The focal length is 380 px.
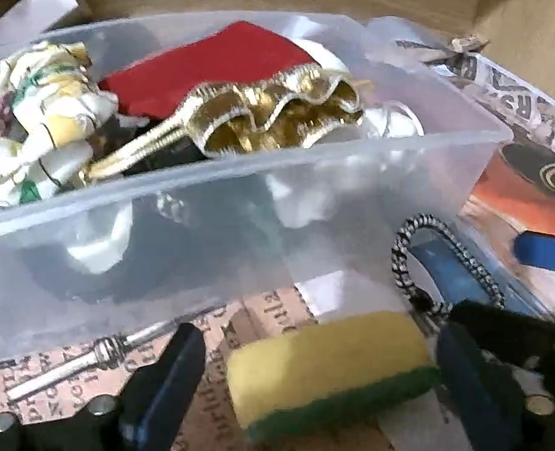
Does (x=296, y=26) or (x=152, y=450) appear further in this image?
(x=296, y=26)

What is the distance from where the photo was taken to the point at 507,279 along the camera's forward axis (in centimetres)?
17.2

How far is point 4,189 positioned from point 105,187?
4.4 cm

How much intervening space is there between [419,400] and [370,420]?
0.022 metres

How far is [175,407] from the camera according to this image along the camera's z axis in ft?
0.276

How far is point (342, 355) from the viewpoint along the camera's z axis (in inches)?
4.01

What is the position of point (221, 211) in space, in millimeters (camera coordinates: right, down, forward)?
(-16, -4, 110)

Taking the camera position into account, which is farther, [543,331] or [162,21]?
[162,21]

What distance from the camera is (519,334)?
0.103 metres

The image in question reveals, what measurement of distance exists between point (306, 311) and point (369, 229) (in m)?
0.044

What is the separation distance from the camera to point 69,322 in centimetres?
11.9

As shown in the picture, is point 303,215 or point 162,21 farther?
point 162,21

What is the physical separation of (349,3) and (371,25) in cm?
3.5

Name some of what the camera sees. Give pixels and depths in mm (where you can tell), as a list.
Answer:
- clear plastic bin (199, 226)
- red cloth (211, 67): 135 mm
- floral cloth (21, 122): 111 mm
- white box (43, 10): 195 mm

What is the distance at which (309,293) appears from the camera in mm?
160

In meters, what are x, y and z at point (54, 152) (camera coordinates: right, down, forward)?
(-0.068, -0.022, 0.099)

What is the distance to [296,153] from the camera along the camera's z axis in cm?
10.5

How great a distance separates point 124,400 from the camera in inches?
2.93
